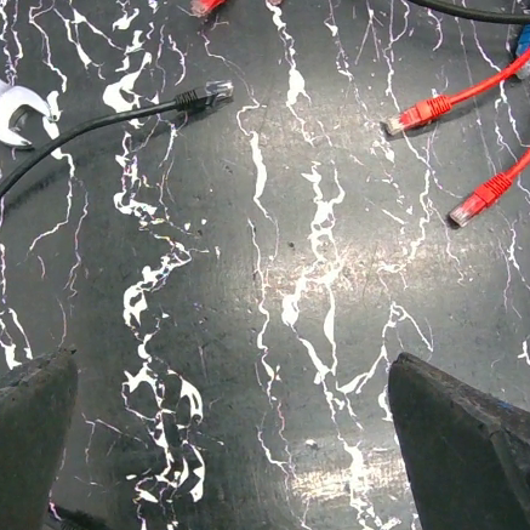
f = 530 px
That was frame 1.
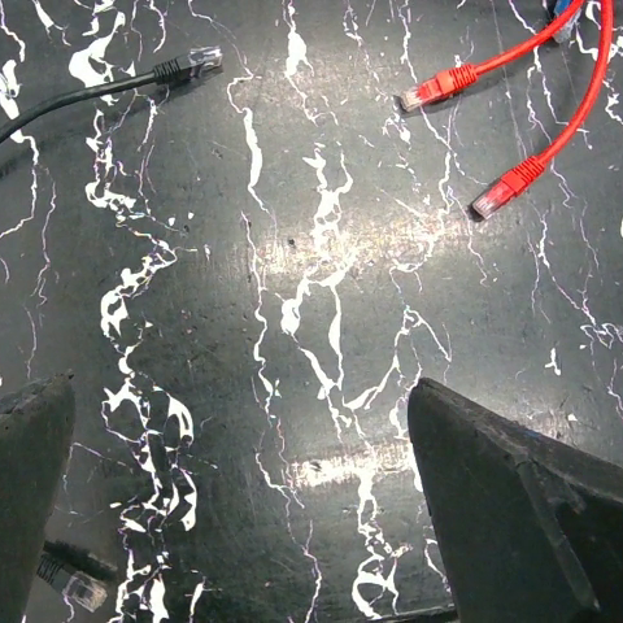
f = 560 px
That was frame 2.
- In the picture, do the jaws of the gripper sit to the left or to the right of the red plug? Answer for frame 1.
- Left
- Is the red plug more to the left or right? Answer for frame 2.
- Right
